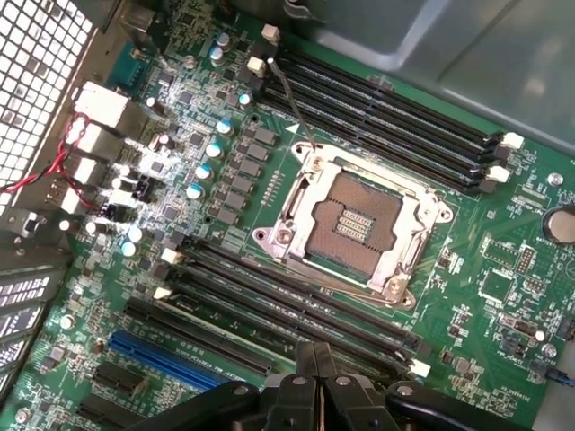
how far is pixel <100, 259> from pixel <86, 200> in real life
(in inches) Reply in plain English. Taking depth into account, pixel <86, 200> and pixel <100, 259> are 1.4 in apart.
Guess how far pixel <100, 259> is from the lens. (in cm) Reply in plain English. The estimated depth of pixel <100, 259> from the camera is 21.0 cm.
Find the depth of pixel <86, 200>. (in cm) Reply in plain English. From where the picture was taken, pixel <86, 200> is about 20.5 cm away.
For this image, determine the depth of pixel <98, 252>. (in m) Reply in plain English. The depth of pixel <98, 252> is 0.211 m.
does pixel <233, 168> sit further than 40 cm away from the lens no
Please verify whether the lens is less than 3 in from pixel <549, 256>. no
